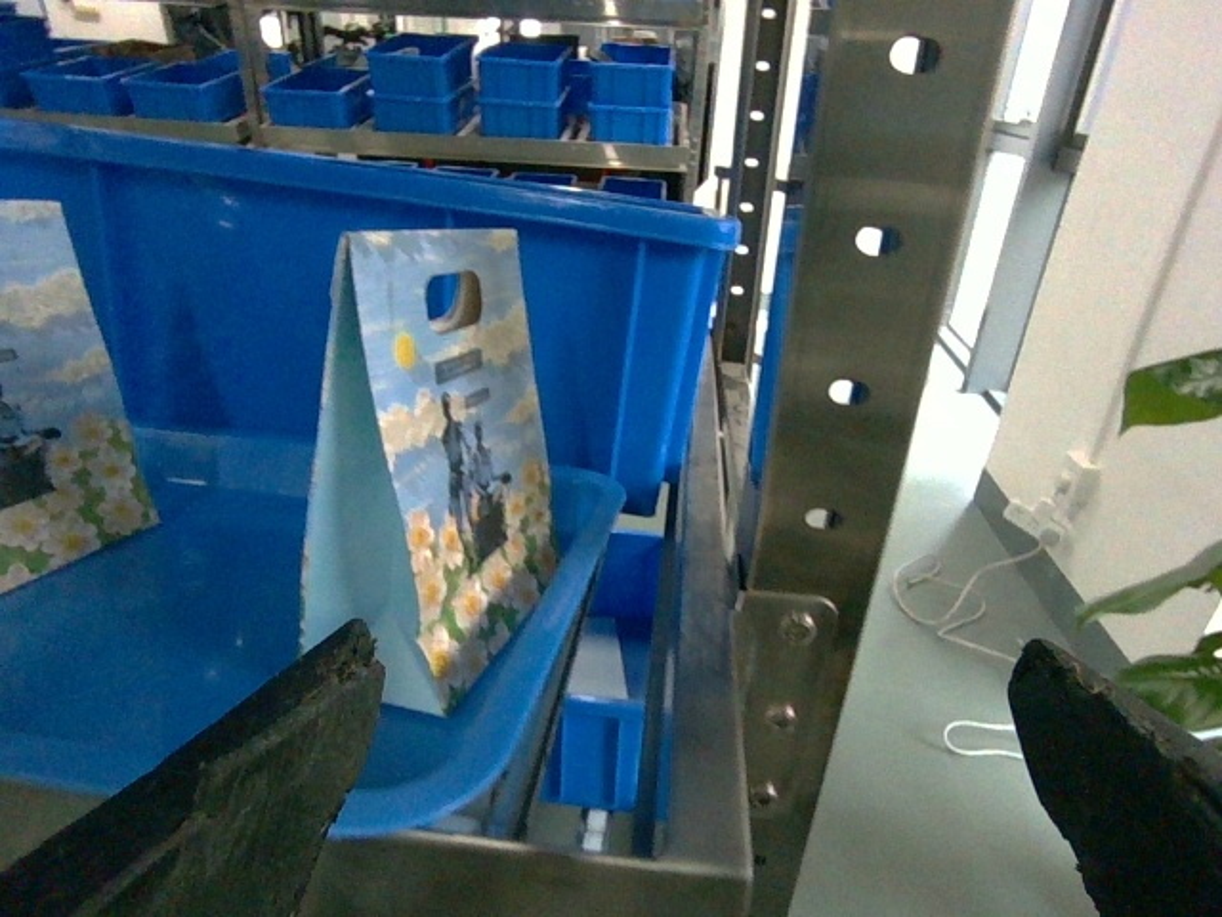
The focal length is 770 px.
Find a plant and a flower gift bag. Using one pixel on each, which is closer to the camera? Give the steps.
Plant: at (1173, 392), depth ≈ 82.5 cm
Flower gift bag: at (430, 545), depth ≈ 24.8 cm
Compare the depths: 24.8 < 82.5
Closer: flower gift bag
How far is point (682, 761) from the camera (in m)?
0.215
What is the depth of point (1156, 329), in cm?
124.9
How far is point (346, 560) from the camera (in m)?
0.240
